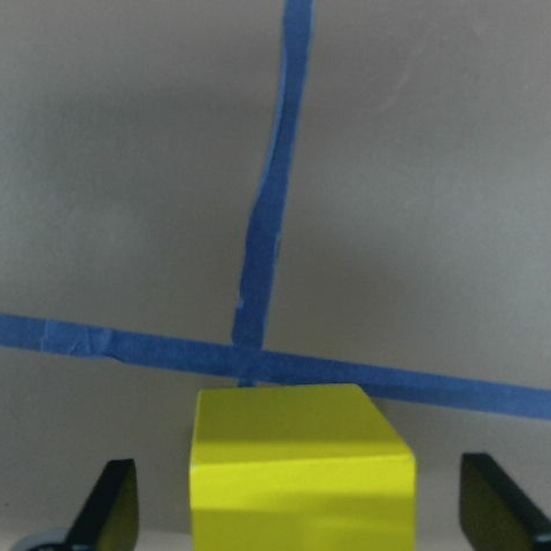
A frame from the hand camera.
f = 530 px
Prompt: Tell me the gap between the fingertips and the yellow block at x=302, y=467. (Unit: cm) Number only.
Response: 5

